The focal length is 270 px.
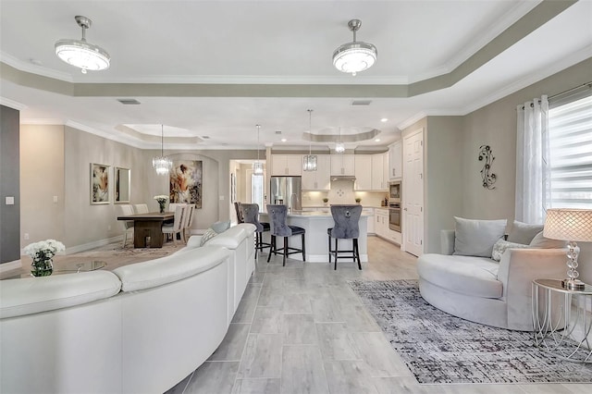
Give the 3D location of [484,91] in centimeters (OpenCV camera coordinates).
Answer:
(277, -156, 403)

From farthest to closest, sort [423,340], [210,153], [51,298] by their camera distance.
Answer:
[210,153], [423,340], [51,298]

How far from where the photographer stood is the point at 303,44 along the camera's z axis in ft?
10.4

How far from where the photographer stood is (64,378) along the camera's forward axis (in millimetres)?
1140

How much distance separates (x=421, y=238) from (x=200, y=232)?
645 centimetres

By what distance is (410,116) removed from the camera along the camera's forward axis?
17.3 feet

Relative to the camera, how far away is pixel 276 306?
302cm

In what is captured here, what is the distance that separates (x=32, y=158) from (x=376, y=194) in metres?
8.48

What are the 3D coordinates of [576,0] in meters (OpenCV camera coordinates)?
(2.19, -1.53, 2.13)

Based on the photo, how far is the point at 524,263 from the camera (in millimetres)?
2412

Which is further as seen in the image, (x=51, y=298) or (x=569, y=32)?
(x=569, y=32)

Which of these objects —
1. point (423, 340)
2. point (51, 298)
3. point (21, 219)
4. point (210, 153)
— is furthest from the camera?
point (210, 153)

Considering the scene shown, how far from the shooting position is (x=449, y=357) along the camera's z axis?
6.75 ft

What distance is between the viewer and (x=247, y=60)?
356cm

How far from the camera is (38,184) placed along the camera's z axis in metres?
5.57

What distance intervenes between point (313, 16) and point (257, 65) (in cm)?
121

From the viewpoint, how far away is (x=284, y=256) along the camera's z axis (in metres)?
4.73

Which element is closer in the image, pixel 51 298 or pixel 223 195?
pixel 51 298

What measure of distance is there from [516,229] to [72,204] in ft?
25.3

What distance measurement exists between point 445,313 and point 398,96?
3.07 m

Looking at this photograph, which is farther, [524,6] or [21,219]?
[21,219]

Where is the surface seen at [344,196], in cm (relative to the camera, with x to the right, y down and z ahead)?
(151, -1, 851)

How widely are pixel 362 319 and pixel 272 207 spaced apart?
2.55 m
